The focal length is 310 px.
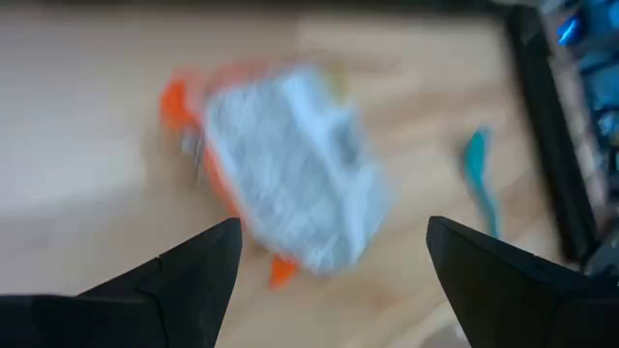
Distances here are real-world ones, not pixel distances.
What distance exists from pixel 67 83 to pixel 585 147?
2.003 ft

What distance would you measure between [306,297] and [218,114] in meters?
0.122

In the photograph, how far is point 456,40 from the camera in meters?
0.324

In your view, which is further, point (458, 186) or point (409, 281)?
point (458, 186)

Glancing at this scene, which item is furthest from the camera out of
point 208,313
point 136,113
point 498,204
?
point 498,204

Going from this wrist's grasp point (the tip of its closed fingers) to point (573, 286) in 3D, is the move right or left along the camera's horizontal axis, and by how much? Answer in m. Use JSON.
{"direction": "right", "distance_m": 0.041}

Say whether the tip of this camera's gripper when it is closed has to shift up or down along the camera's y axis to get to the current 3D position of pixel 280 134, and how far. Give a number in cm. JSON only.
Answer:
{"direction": "up", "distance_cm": 4.1}

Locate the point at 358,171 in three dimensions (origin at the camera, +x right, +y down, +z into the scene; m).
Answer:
(0.027, -0.003, 0.183)

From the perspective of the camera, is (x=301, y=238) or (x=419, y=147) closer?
(x=301, y=238)

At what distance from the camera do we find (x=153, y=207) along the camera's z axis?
158 mm

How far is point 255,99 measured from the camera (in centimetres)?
16.0

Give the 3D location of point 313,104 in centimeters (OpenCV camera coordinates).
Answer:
(0.1, -4.1, 17.6)

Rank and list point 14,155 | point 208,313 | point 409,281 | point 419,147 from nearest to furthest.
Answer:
1. point 208,313
2. point 14,155
3. point 409,281
4. point 419,147

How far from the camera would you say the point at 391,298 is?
23.1 cm

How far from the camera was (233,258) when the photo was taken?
0.095 m

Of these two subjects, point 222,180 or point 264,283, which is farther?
point 264,283

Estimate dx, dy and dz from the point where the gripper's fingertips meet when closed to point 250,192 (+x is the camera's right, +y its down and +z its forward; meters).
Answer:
(-0.039, -0.012, 0.036)

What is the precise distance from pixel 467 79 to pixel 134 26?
0.995ft

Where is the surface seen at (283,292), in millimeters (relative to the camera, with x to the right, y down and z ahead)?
(-17, 70, 189)

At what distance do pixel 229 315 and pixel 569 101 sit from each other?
1.744ft

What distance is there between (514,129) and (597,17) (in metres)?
2.022

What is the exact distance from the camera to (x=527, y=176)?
0.363 meters

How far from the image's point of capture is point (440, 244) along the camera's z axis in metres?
0.099

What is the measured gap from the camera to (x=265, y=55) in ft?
0.672

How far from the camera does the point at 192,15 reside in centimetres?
18.3

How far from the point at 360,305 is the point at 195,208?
129 millimetres

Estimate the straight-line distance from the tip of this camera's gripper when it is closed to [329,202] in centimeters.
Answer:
5.5
